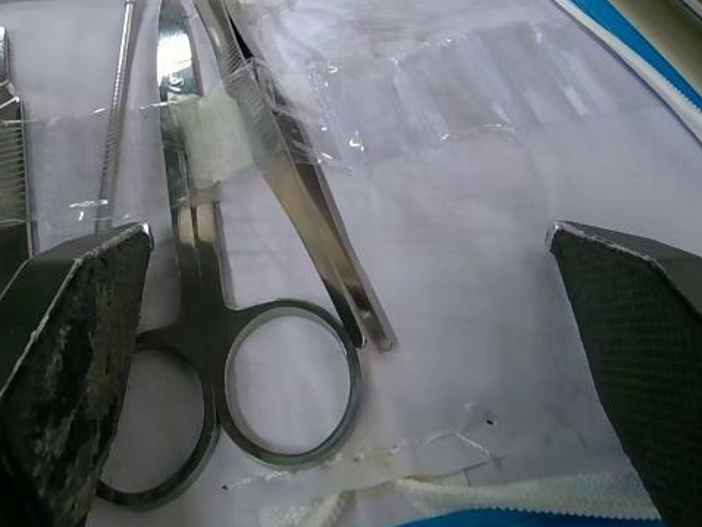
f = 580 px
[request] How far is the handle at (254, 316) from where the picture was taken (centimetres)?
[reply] 10 cm
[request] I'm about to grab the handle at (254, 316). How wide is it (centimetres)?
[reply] 2 cm
